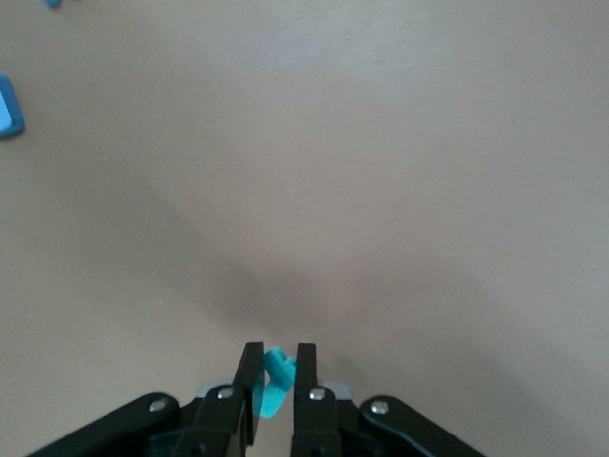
How far into the scene is the spot at x=550, y=230, counting from the camera, in cm?
=> 16.5
Please report the distance between the lens and the spot at x=383, y=257. (Unit: cm)
=> 18.2
How much distance separates the camera from the spot at x=477, y=189, in cm?
=> 16.9
